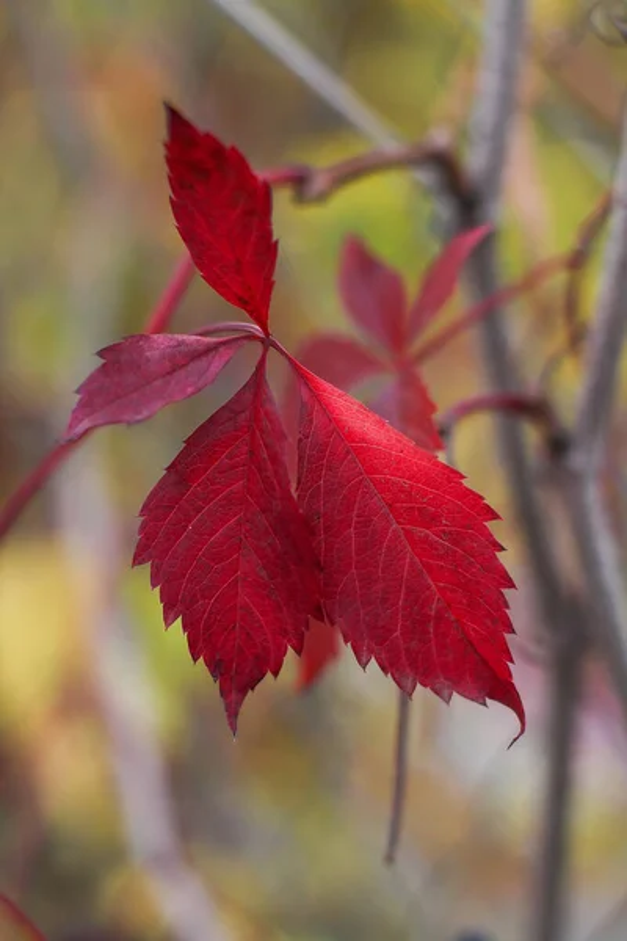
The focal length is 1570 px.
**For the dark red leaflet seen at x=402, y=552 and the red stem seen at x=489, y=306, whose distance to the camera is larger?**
The red stem.

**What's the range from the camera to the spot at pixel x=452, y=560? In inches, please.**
~10.4 inches.

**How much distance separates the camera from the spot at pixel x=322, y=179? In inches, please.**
~14.9 inches.

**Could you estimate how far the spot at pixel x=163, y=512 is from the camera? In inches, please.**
~10.6 inches.

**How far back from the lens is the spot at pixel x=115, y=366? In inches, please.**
~10.6 inches.

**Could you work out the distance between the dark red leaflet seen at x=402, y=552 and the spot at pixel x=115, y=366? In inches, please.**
~2.3 inches.

